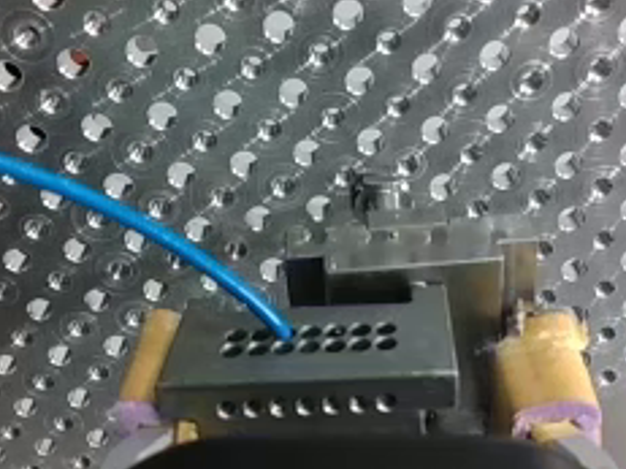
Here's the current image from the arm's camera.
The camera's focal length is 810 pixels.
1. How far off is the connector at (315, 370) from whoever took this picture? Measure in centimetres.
11.0 centimetres
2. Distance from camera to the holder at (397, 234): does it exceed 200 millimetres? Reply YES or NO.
NO
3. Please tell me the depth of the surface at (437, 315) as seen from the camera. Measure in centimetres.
11.6 centimetres
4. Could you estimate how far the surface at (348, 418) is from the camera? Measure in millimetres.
110 millimetres
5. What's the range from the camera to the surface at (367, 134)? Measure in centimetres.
24.7 centimetres
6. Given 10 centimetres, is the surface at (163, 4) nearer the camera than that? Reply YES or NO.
NO
